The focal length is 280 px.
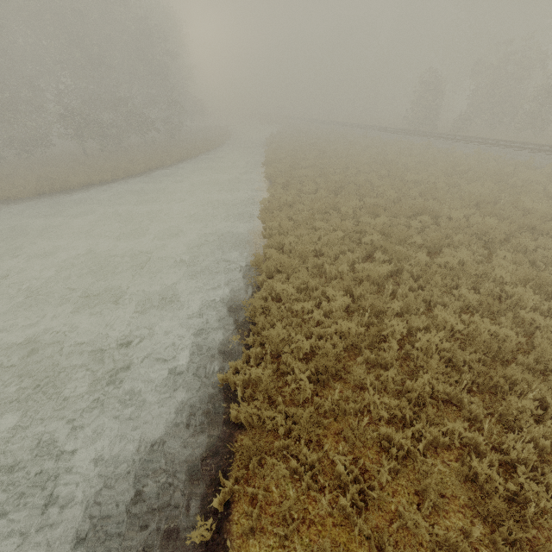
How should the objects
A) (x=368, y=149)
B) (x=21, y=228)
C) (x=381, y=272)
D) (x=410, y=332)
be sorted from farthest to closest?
(x=368, y=149) > (x=21, y=228) > (x=381, y=272) > (x=410, y=332)

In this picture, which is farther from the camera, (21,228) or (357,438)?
(21,228)

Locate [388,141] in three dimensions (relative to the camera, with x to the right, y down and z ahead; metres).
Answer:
(10.63, -12.67, 26.08)

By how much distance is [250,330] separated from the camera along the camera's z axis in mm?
6805

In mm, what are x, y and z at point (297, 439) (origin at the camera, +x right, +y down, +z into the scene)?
(364, 2704, 4566)

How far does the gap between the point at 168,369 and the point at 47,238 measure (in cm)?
1188

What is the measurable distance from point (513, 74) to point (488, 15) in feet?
41.4

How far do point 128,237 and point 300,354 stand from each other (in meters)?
11.0

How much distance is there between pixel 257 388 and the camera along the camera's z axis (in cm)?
542

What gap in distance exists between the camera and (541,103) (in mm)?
22281

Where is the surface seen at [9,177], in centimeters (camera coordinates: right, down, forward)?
(-2293, -848, 2370)

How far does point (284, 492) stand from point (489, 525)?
8.73 ft

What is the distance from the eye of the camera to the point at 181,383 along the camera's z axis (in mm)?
5809

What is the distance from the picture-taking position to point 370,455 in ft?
13.9

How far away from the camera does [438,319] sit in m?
5.90

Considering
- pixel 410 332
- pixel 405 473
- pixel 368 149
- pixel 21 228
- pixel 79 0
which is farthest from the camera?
pixel 79 0

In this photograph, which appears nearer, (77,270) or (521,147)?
(77,270)

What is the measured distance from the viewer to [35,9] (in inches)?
963

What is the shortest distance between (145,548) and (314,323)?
4726 mm

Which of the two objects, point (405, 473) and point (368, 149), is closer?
point (405, 473)

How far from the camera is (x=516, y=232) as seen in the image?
928 cm

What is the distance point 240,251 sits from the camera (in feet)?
34.7
